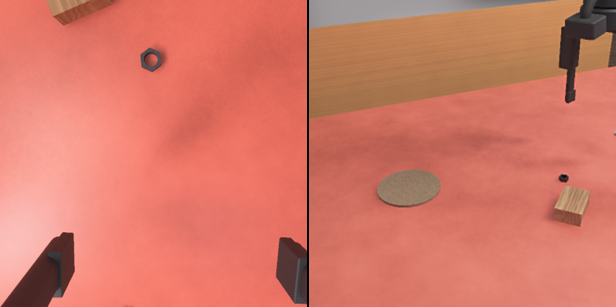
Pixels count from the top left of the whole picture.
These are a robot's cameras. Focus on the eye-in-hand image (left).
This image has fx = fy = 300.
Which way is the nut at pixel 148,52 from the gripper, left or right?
Easy: left.
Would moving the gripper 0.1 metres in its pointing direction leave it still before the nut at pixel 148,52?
Nope
